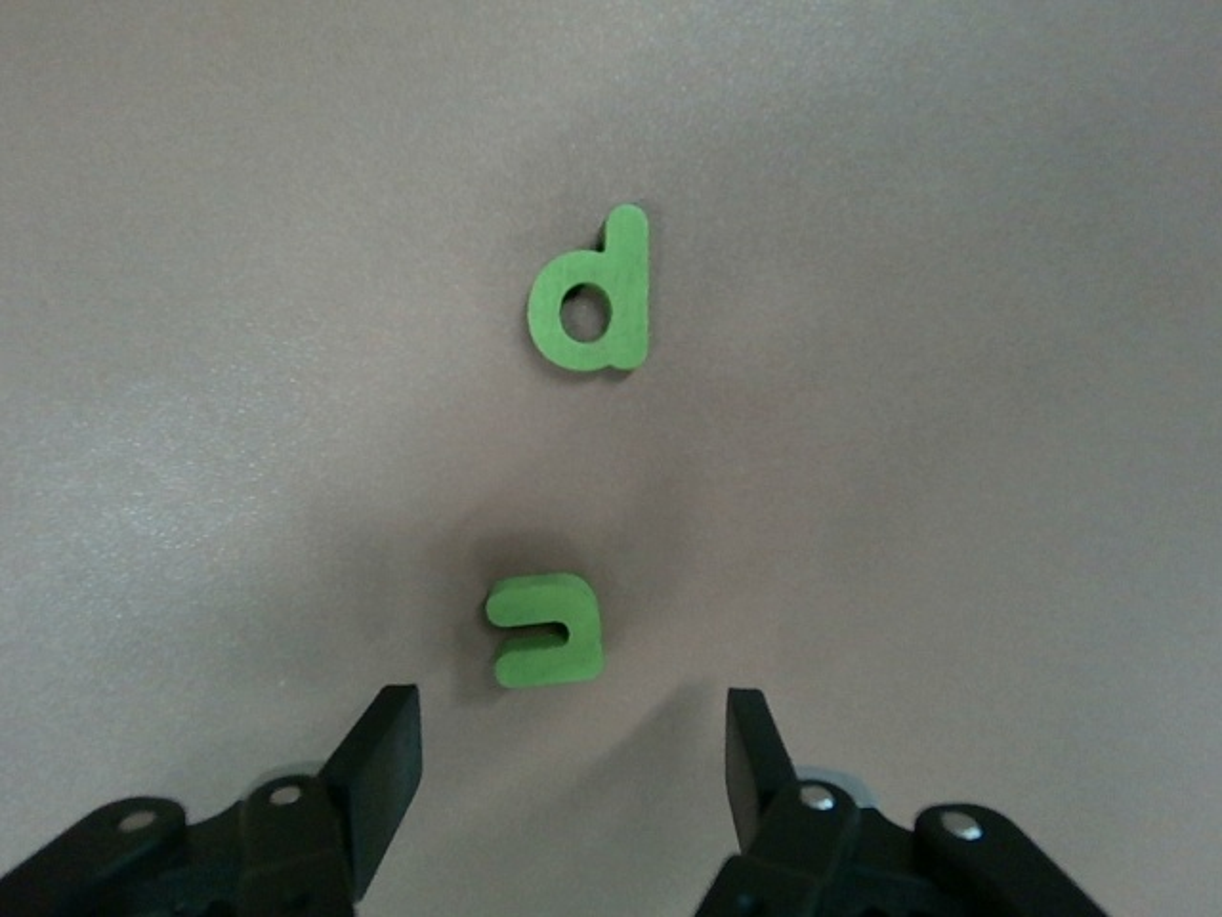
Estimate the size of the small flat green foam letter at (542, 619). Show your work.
Actual span ≈ 2.4 cm
Edge pixels: (538, 575), (550, 684)
Span in pixels = √((550 − 538)² + (684 − 575)²) = 110 px
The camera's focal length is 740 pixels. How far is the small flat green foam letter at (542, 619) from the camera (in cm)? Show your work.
Depth = focal length × actual span ÷ span in pixels = 740 × 2.4 ÷ 110 = 16.1 cm
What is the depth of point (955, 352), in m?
0.17
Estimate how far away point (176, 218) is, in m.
0.15
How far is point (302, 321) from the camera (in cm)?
15.1
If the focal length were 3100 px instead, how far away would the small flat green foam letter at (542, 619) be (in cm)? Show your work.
Depth = focal length × actual span ÷ span in pixels = 3100 × 2.4 ÷ 110 = 67.6 cm
